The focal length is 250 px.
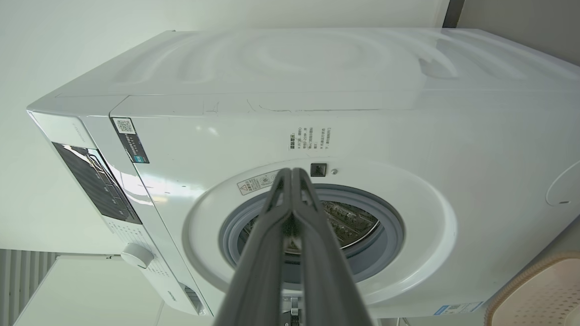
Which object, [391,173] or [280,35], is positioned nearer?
[391,173]

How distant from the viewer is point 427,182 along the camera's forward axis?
0.333 meters

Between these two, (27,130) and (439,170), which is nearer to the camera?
(439,170)

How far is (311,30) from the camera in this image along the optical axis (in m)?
0.663

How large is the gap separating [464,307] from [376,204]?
1.659 ft

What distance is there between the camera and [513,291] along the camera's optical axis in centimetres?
40.1

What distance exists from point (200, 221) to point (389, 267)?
396 millimetres

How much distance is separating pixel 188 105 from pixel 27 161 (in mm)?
1250

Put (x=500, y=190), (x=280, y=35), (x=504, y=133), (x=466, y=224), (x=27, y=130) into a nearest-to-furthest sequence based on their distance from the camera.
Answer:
(x=504, y=133), (x=500, y=190), (x=466, y=224), (x=280, y=35), (x=27, y=130)

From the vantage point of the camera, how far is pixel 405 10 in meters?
0.719

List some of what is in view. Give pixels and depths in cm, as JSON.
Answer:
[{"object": "washing machine", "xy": [419, 109], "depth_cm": 27.0}]

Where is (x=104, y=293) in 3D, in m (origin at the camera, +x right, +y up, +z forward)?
(-1.023, -0.722, 1.309)

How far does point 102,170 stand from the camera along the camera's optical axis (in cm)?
32.9

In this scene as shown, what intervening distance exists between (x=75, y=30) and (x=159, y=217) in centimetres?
73.2

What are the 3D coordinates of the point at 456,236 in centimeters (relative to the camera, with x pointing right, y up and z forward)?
(28.2, -12.5, 41.2)

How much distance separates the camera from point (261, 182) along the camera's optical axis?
1.180 feet

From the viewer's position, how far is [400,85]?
32.1cm

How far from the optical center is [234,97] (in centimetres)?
29.6
